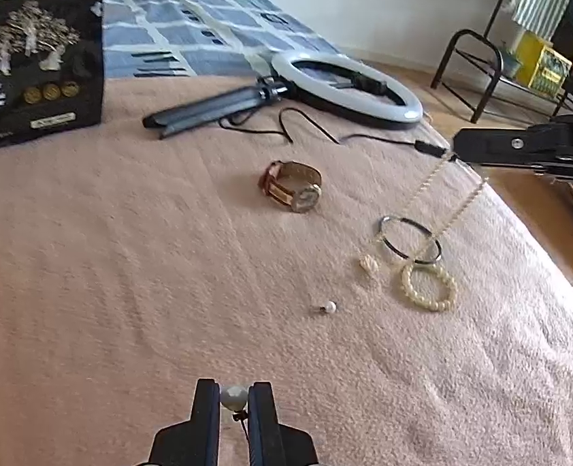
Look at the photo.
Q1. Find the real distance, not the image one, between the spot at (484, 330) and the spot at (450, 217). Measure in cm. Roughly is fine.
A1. 15 cm

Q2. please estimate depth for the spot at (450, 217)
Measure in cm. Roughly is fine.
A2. 46 cm

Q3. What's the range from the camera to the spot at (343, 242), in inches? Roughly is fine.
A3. 15 in

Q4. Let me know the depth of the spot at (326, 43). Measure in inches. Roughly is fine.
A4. 35 in

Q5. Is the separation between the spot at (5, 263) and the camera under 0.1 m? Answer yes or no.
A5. no

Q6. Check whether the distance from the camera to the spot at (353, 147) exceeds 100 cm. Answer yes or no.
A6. no

